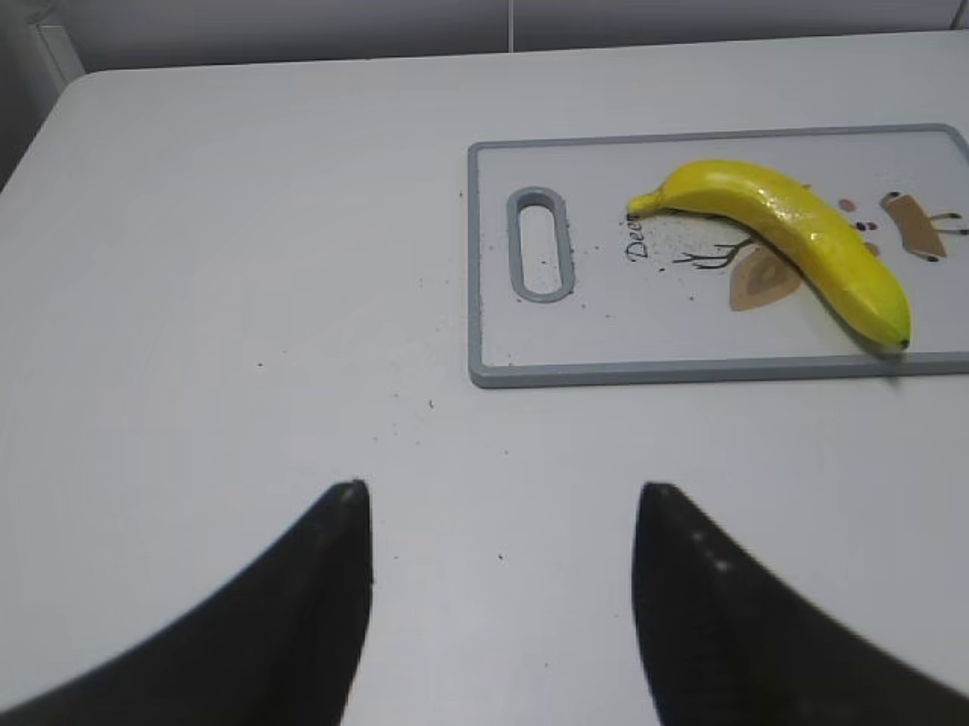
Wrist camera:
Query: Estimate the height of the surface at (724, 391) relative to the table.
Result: about 0.0 cm
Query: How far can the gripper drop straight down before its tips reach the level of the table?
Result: about 22.4 cm
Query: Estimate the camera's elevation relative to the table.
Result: about 33.7 cm
